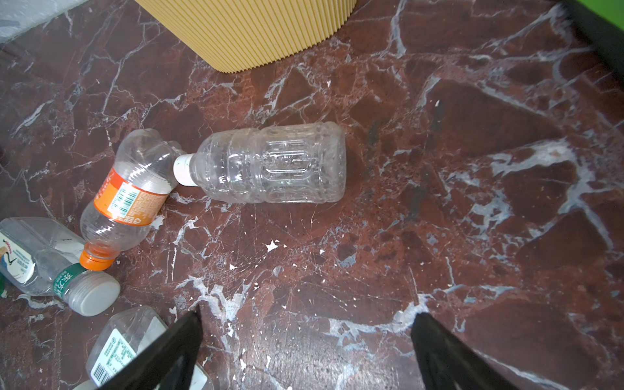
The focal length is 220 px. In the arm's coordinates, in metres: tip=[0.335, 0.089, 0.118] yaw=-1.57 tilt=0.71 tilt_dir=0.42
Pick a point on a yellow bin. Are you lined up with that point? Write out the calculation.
Yellow bin: pixel (241, 34)
Where the gripper would land, going straight down: (341, 277)
Gap right in the image ≈ -0.080 m
Gap up in the image ≈ 0.210 m
Image right, in the arm's axes = (cos(yaw), sin(yaw)) = (cos(-1.57), sin(-1.57)) = (0.001, -1.000)
Image up, in the arm's axes = (-sin(yaw), cos(yaw)) = (1.000, 0.001)
Move = gap right × image right + gap up × image up = -0.080 × (0.001, -1.000) + 0.210 × (1.000, 0.001) = (0.210, 0.080) m
Goal = tip + move = (0.335, 0.089) + (0.210, 0.080) = (0.545, 0.169) m
Distance to move = √(0.210² + 0.080²) = 0.225 m
Lined up (within 0.02 m)? 0.225 ≥ 0.02, so no
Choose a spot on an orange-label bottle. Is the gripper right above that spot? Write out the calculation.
Orange-label bottle: pixel (126, 203)
Where the gripper would land, going straight down: (341, 277)
Gap right in the image ≈ -0.206 m
Gap up in the image ≈ 0.065 m
Image right, in the arm's axes = (cos(yaw), sin(yaw)) = (cos(-1.57), sin(-1.57)) = (0.001, -1.000)
Image up, in the arm's axes = (-sin(yaw), cos(yaw)) = (1.000, 0.001)
Move = gap right × image right + gap up × image up = -0.206 × (0.001, -1.000) + 0.065 × (1.000, 0.001) = (0.065, 0.206) m
Goal = tip + move = (0.335, 0.089) + (0.065, 0.206) = (0.400, 0.295) m
Distance to move = √(0.065² + 0.206²) = 0.216 m
Lined up (within 0.02 m)? 0.216 ≥ 0.02, so no
